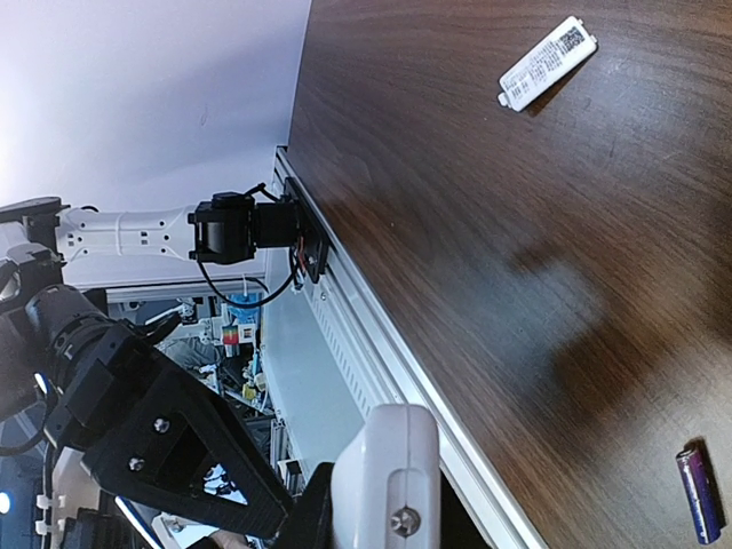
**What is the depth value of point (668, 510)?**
approx. 11.2 cm

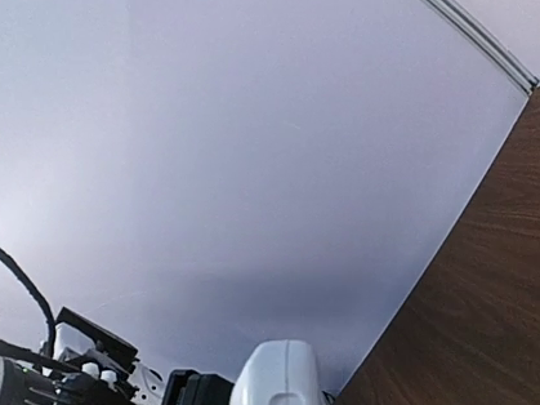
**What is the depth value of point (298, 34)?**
approx. 70.0 cm

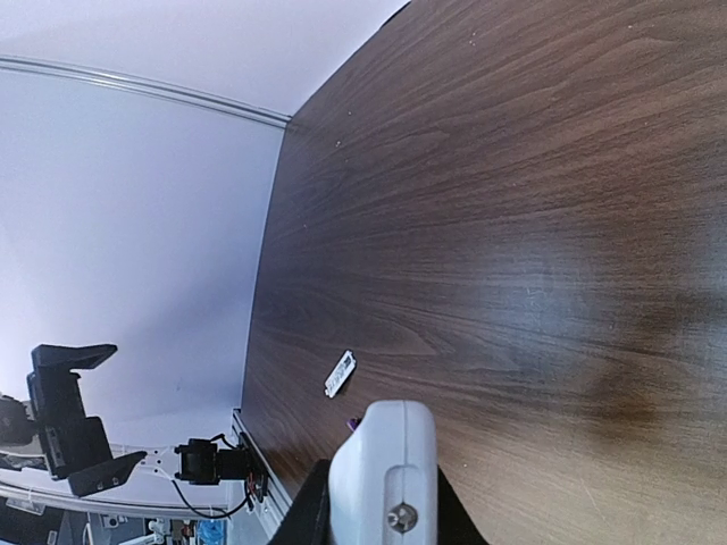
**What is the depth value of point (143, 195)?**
approx. 75.8 cm

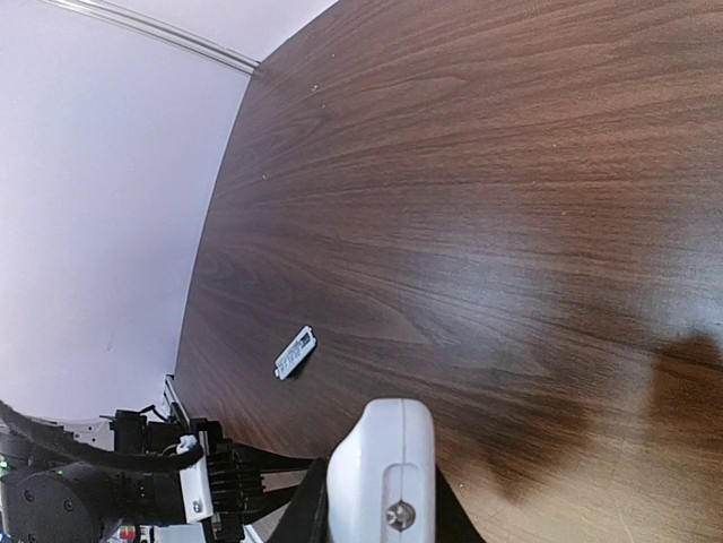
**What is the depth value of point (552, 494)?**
approx. 15.0 cm

